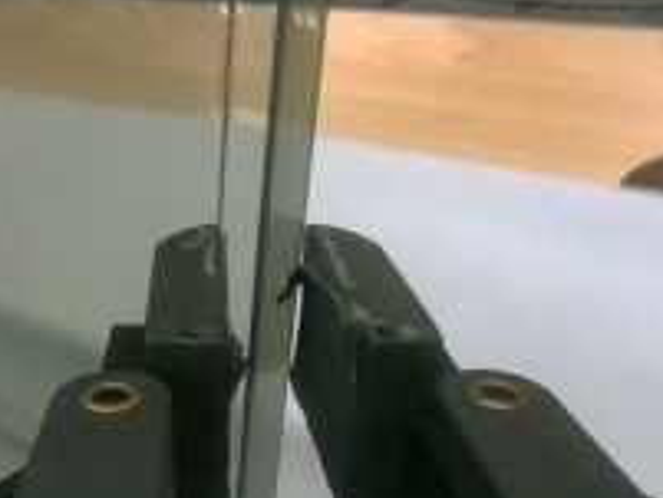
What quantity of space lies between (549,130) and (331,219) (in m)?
0.092

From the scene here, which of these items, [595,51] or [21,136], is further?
[595,51]

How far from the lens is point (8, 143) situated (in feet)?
0.488

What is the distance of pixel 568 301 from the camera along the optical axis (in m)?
0.201

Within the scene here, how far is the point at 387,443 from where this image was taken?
0.080 metres

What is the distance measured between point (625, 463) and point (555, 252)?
0.063 meters

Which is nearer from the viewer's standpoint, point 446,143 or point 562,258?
point 562,258

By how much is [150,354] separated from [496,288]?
146 millimetres

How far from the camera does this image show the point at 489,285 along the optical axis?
0.208 m

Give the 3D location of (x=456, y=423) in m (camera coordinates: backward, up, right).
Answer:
(-0.071, -0.017, 0.012)

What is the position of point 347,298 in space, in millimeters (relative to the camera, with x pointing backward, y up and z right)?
(-87, -6, 2)

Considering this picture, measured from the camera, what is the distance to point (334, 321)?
87 millimetres

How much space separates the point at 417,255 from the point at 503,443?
0.150 metres

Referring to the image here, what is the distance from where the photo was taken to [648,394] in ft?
0.594

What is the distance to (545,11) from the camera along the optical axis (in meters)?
1.459

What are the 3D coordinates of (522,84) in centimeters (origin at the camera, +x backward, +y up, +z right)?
(-29.1, 6.2, 7.0)

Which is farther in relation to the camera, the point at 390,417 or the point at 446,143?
the point at 446,143

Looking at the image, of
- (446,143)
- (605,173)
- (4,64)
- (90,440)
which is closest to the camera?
(90,440)

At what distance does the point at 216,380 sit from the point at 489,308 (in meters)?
0.138

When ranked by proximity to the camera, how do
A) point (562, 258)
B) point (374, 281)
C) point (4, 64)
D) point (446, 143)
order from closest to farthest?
point (374, 281) → point (4, 64) → point (562, 258) → point (446, 143)

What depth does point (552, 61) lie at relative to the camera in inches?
11.67

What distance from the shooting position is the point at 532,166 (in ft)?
0.866
